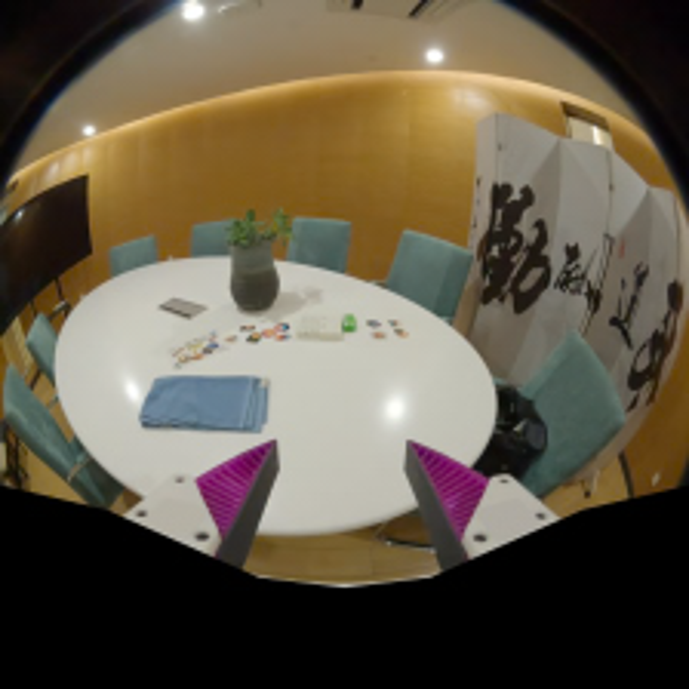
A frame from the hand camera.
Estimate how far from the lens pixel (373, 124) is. About 213.9 cm.
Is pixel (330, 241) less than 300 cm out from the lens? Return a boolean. True
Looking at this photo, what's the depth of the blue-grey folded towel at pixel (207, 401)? The blue-grey folded towel at pixel (207, 401) sits about 61.1 cm away.
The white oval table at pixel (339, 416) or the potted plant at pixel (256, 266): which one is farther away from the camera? The potted plant is farther.
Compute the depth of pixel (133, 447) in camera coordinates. The camera is 46.8 cm from pixel (133, 447).
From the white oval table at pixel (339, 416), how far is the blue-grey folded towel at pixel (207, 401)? Somewhere around 33.8 cm.
